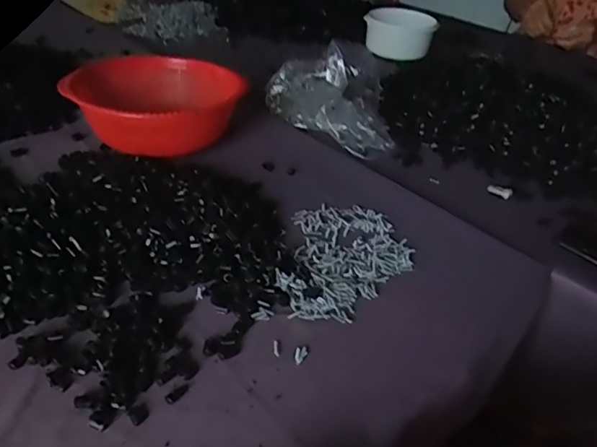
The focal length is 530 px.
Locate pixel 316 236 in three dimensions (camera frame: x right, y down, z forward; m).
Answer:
(0.022, 0.016, 0.642)

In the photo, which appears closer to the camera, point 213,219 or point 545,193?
point 213,219

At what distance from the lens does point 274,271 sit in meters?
0.564

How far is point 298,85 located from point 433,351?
595 millimetres

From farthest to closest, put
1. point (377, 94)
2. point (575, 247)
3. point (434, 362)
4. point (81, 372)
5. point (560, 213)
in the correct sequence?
point (377, 94), point (560, 213), point (575, 247), point (434, 362), point (81, 372)

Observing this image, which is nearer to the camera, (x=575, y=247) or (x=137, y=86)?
(x=575, y=247)

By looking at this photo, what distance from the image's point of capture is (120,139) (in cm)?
69.1

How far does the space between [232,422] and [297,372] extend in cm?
7.5

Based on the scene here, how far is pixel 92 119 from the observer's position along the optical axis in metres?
0.691

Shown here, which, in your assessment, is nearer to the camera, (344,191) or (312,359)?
(312,359)

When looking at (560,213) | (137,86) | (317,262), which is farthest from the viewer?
(137,86)

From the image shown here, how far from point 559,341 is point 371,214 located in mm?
299

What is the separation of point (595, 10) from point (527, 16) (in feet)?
0.569

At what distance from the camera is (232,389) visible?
0.456 m

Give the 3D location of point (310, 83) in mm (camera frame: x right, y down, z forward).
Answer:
(22, -250, 946)

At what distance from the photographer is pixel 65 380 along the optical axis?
17.56 inches

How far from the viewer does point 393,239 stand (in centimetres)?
64.9

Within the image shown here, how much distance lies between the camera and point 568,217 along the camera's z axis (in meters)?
0.727

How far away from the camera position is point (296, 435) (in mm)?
424

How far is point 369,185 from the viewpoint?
726 millimetres

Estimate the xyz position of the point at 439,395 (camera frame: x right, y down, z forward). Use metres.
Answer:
(0.130, 0.159, 0.489)

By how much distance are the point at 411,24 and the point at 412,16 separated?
0.066 ft

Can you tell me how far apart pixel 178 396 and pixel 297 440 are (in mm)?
106
